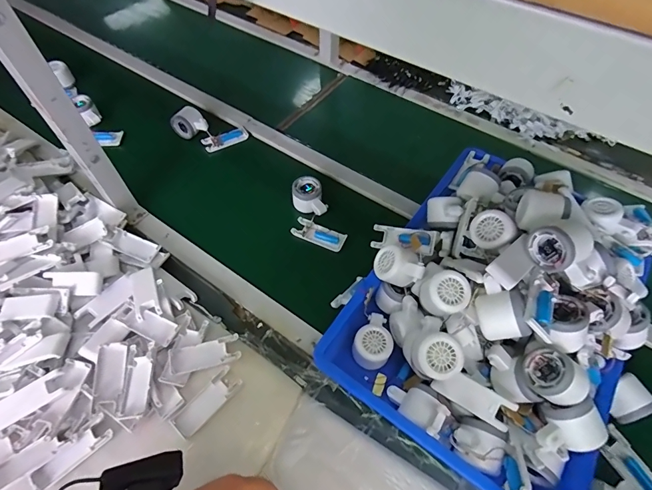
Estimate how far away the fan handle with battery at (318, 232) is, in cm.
72.3
